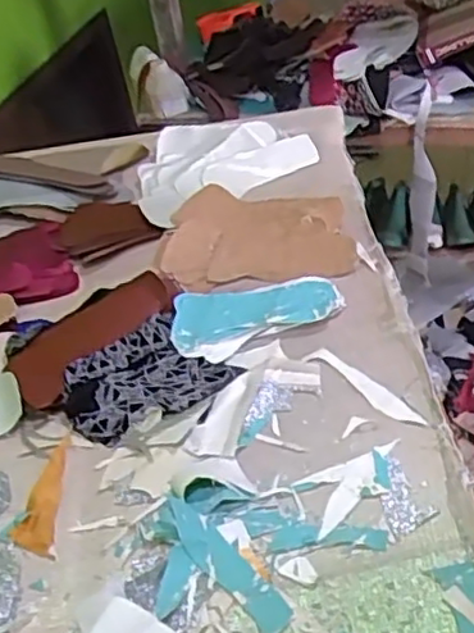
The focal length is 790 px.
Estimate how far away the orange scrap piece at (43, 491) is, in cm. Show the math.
Edge pixels: (67, 434), (49, 558)
Physical span: about 10.8 cm
Span in the image = sqrt((67 - 49)^2 + (558 - 434)^2) = 125 px
Distance = focal length * physical span / span in the image = 790 * 10.8 / 125 = 68.3 cm
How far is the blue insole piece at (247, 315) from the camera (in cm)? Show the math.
Edge pixels: (171, 327), (345, 305)
Physical span: about 18.5 cm
Span in the image = sqrt((345 - 171)^2 + (327 - 305)^2) = 175 px
Distance = focal length * physical span / span in the image = 790 * 18.5 / 175 = 83.5 cm
